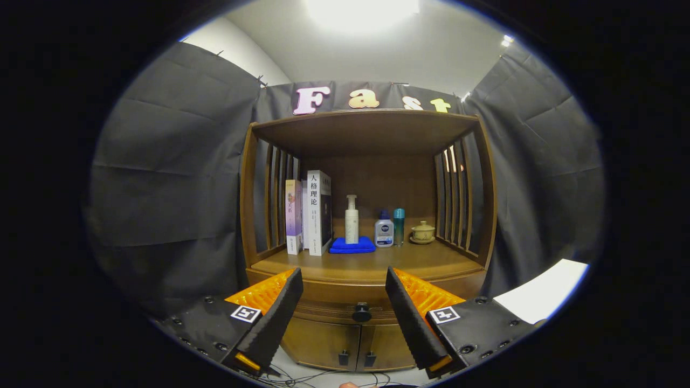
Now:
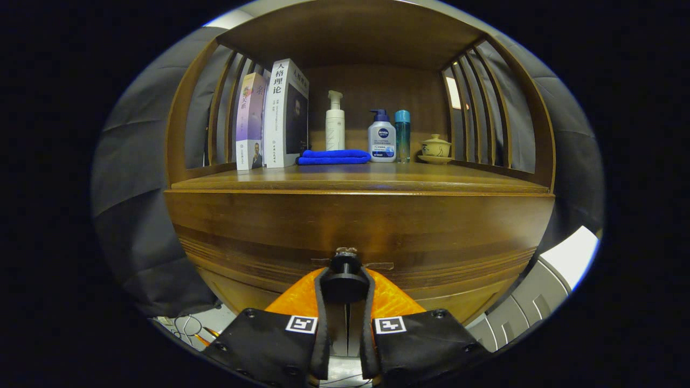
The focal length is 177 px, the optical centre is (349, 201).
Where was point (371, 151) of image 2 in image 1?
[376, 241]
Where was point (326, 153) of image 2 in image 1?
[347, 246]
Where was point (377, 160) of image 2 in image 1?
[380, 246]
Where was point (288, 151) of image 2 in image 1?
[323, 244]
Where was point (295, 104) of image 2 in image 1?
[324, 207]
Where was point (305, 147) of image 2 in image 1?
[331, 235]
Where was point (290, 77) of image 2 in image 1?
[321, 188]
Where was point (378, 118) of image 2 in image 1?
[381, 216]
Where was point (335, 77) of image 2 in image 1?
[351, 169]
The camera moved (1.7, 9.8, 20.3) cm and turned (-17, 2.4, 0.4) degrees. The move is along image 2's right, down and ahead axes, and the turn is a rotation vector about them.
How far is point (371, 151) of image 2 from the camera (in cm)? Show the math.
In image 1: (376, 241)
Lens distortion: too large to triangulate
Estimated depth: about 36.1 cm
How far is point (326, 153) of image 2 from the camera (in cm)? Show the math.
In image 1: (347, 246)
Lens distortion: too large to triangulate
Estimated depth: about 31.5 cm
